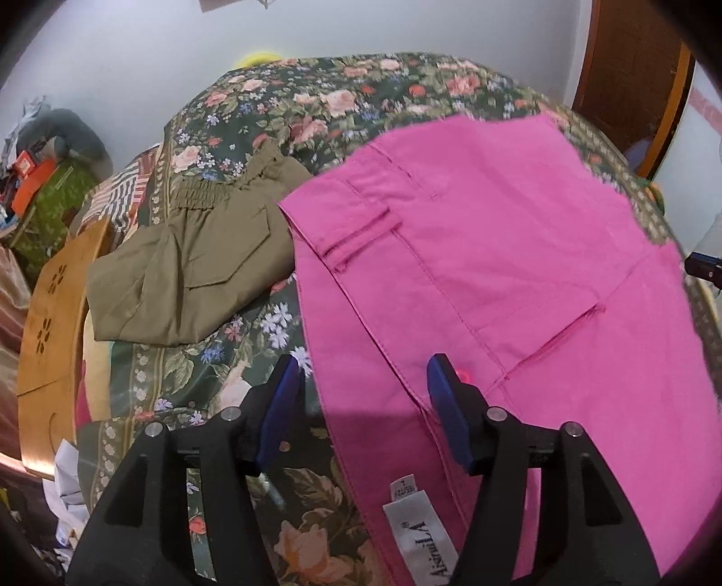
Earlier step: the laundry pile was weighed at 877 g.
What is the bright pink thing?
It is a pink garment with stitched seams and a white label.
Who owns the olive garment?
The photo doesn't show who owns the olive garment.
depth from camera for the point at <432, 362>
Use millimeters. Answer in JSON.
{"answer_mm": 106}
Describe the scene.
A bright pink garment and a smaller olive-coloured one lie on a dark floral cover. Two black gripper jaws with blue pads reach in from the bottom. Behind are a pale wall and a brown door, with assorted items to the left.
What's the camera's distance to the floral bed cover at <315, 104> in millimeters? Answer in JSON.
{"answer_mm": 342}
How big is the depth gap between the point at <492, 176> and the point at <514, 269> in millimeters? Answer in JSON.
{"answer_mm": 32}
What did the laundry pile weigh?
The laundry pile weighed 877 g.
